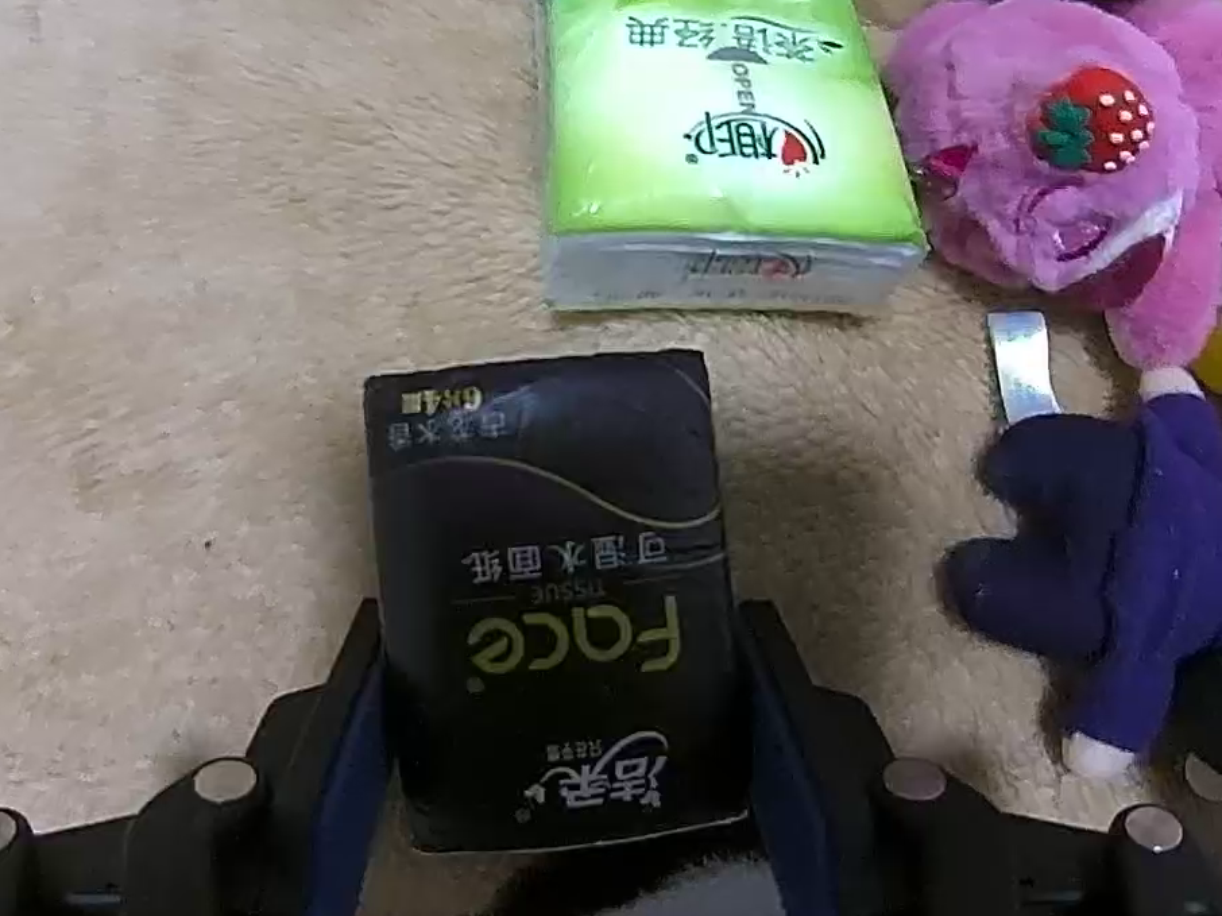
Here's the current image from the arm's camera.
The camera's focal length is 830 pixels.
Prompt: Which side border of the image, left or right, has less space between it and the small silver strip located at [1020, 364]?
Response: right

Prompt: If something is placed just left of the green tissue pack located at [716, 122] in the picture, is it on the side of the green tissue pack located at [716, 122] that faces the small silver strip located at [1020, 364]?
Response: no

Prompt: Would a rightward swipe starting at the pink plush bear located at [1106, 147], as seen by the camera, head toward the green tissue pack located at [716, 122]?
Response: no

